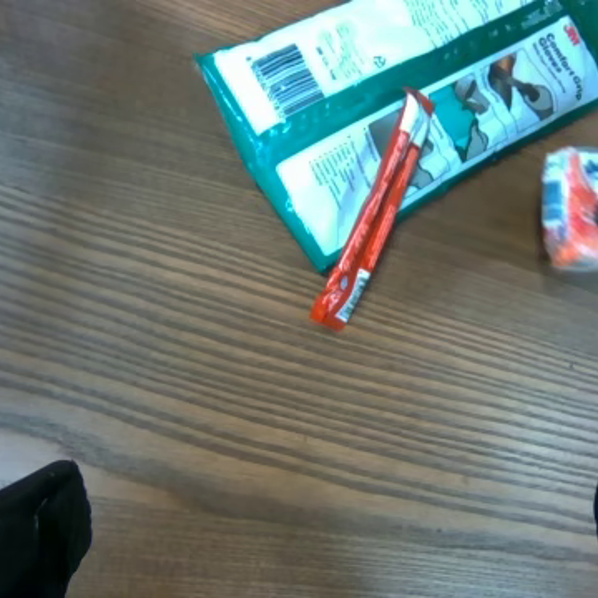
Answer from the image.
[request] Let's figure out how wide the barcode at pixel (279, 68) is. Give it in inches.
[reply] 1.1 in.
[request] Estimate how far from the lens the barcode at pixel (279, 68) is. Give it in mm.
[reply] 311 mm.
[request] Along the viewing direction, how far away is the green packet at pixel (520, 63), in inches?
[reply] 14.1 in.
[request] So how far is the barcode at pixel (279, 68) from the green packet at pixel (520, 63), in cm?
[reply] 16.4 cm.
